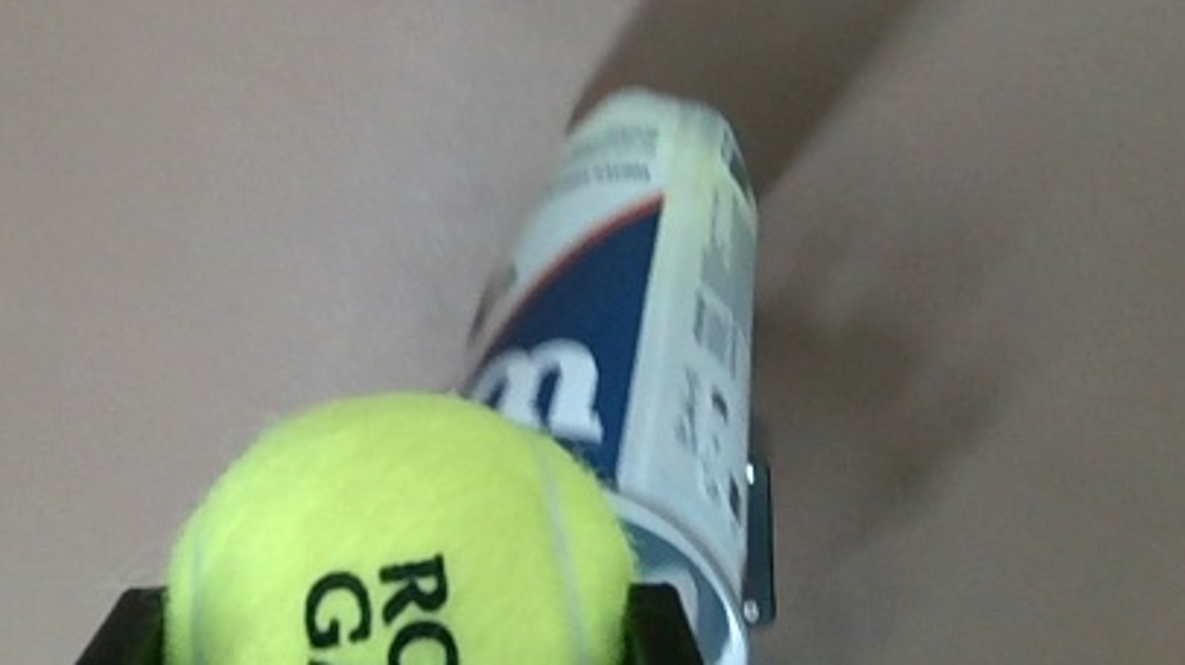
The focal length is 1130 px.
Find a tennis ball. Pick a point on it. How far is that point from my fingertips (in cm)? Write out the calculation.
Where the fingertips would meet: pixel (399, 631), depth ≈ 16.4 cm
Tennis ball: pixel (398, 587), depth ≈ 13.3 cm
Forward = object depth - fingertip depth = 13.3 - 16.4 = -3.1 cm
Right of the fingertips ≈ 0.2 cm
Down from the fingertips ≈ -1.6 cm
Straight-line distance = √(forward² + right² + down²) = √((-3.1)² + 0.2² + (-1.6)²) = 3.5 cm
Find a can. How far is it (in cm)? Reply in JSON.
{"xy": [614, 325], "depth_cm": 25.3}
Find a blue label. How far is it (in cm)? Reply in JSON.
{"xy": [556, 374], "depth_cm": 23.9}
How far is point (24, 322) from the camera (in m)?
0.51
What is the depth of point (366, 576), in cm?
13.4
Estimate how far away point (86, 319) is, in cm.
50.4
